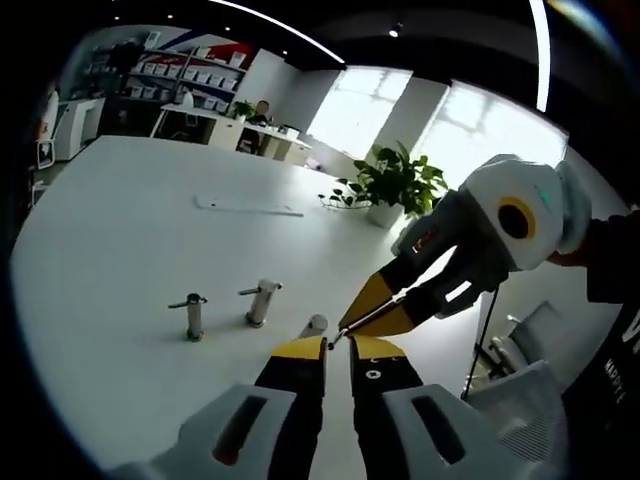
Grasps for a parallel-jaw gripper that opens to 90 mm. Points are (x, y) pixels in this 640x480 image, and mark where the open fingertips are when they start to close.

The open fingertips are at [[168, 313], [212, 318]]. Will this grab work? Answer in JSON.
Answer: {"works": true}

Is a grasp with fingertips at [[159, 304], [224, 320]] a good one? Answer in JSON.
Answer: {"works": true}

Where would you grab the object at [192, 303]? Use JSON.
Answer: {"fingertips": [[172, 337], [211, 302]]}

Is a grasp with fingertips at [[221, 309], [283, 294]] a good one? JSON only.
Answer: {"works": true}

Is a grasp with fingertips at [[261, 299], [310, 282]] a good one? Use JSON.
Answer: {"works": false, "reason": "finger_hits_object"}

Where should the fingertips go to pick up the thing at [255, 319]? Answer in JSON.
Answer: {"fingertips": [[224, 316], [285, 296]]}

